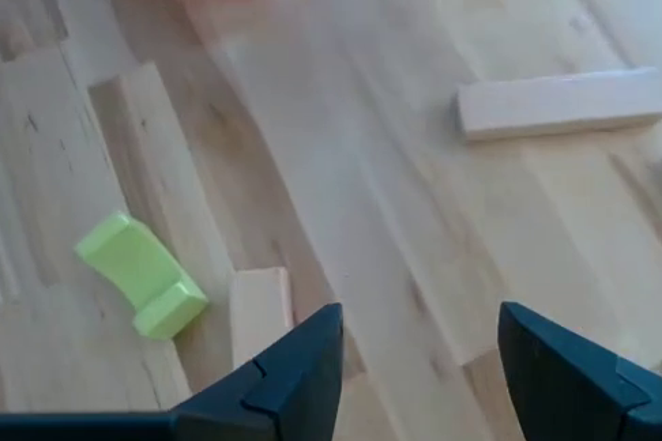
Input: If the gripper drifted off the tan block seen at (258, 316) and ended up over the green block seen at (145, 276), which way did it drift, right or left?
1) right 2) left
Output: 2
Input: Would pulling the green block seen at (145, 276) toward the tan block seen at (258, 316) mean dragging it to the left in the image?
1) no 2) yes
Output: 1
